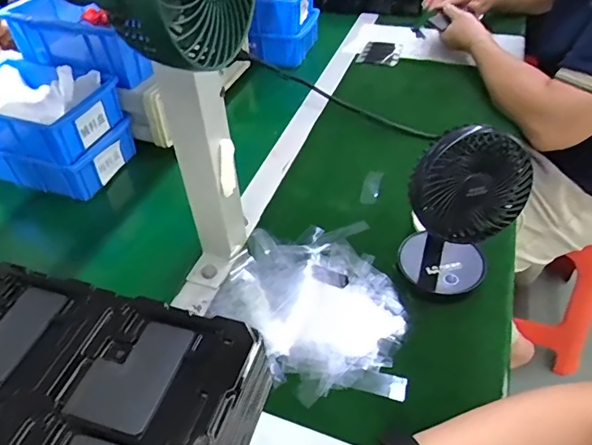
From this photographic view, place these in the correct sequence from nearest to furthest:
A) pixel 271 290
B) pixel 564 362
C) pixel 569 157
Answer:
pixel 271 290, pixel 569 157, pixel 564 362

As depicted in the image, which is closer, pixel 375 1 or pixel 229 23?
pixel 229 23

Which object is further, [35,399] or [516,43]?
[516,43]

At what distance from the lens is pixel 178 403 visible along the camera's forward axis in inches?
14.08

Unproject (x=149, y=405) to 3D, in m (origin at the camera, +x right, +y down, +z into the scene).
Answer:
(-0.110, 0.137, 0.359)

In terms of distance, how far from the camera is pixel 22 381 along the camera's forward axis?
14.82 inches

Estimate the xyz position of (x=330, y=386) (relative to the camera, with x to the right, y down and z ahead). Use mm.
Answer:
(32, 154, 450)

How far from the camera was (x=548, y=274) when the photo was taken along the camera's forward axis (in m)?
1.83

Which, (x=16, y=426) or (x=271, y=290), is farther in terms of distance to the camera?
(x=271, y=290)

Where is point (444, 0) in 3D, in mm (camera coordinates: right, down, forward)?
(371, -553, 1193)

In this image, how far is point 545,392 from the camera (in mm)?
396

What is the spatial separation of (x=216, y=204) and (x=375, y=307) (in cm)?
20.0

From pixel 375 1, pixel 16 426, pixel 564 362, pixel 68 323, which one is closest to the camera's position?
pixel 16 426

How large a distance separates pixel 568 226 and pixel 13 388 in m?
1.07

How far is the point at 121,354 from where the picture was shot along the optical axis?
38.9 cm

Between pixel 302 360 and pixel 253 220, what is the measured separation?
0.21 metres

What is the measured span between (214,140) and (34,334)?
0.23m

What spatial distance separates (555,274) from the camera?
183.0cm

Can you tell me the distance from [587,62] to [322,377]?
81.6 cm

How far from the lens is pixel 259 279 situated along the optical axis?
54.8 centimetres

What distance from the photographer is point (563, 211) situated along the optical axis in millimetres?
1057

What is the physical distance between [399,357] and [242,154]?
1.801 feet

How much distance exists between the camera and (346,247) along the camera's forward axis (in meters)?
0.58
